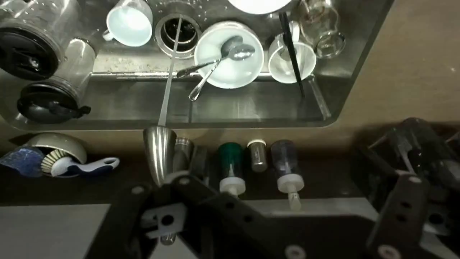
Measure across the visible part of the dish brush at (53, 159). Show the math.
True span ~ 6.2 cm
Edge pixels: (42, 171), (62, 150)
Span in the image = sqrt((62 - 42)**2 + (171 - 150)**2) = 29 px
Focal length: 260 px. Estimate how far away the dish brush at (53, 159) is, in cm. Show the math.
Distance = focal length * true span / span in the image = 260 * 6.2 / 29 = 55.6 cm
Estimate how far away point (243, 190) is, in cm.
59.2
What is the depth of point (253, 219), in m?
0.085
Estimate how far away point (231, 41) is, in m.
0.603
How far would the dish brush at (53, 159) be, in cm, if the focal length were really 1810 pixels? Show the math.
Distance = focal length * true span / span in the image = 1810 * 6.2 / 29 = 387.0 cm
